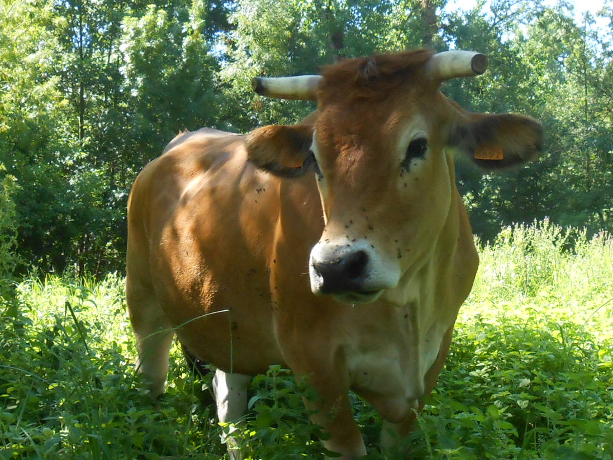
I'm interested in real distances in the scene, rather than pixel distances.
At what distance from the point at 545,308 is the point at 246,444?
5266mm

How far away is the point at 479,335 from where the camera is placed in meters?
6.45

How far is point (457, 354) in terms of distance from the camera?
611 centimetres

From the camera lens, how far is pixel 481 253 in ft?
44.1

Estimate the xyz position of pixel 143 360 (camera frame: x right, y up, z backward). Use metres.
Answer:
(-1.09, -0.87, -5.99)

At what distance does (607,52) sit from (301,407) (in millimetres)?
36040

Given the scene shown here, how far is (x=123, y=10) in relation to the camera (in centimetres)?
2881

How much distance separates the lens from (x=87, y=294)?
8.27m

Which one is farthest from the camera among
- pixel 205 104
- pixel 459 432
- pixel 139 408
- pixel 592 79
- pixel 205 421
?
pixel 592 79

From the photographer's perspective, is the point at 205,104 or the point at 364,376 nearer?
the point at 364,376

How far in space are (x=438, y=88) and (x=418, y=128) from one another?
0.37 m

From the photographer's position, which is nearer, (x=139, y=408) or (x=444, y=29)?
(x=139, y=408)

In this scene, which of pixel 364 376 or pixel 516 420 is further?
pixel 516 420

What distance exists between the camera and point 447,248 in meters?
4.30

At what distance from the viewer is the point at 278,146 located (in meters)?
4.33

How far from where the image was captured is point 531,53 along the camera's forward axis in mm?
38423

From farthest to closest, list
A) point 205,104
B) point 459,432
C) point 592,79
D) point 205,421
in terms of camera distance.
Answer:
point 592,79 > point 205,104 > point 205,421 > point 459,432

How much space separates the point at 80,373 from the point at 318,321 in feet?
3.60

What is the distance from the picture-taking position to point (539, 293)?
993cm

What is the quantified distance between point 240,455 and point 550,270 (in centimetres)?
893

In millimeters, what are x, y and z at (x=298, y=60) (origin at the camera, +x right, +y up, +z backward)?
(-241, 5235, -28666)

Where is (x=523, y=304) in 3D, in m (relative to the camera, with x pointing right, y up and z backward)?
(2.10, -0.73, -8.69)

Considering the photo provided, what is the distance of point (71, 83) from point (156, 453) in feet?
85.5
